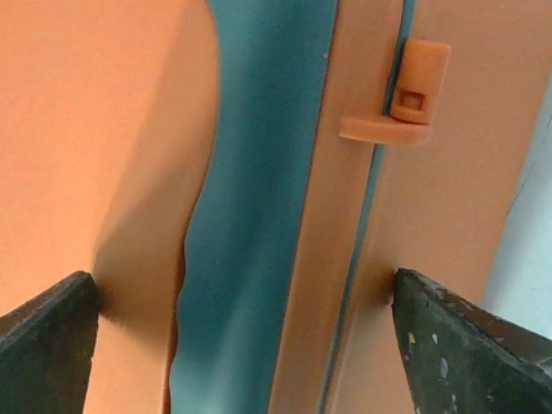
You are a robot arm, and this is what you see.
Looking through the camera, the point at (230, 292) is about 11.1 cm away.
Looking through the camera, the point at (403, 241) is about 13.6 cm away.
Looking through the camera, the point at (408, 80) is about 10.9 cm away.
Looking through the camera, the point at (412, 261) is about 14.6 cm away.
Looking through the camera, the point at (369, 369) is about 14.5 cm away.
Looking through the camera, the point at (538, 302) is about 22.0 cm away.
